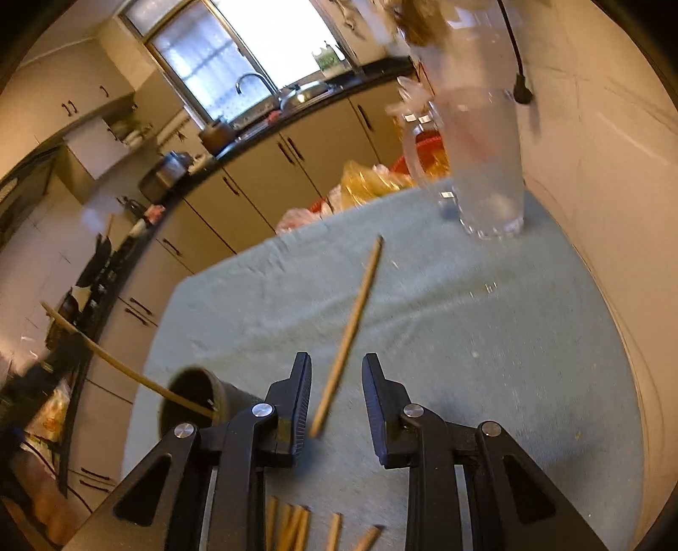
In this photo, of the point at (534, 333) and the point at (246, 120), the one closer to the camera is the point at (534, 333).
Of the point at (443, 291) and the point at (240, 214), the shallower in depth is the point at (443, 291).
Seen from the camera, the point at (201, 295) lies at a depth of 448 millimetres.
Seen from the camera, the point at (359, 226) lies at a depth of 347 millimetres.
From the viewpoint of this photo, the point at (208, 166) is 1228 millimetres away.
